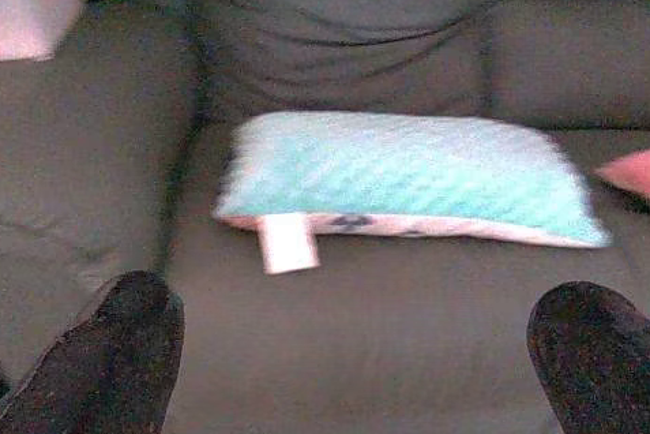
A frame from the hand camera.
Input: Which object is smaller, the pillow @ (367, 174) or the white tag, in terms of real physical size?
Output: The white tag
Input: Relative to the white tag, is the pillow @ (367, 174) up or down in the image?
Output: Up
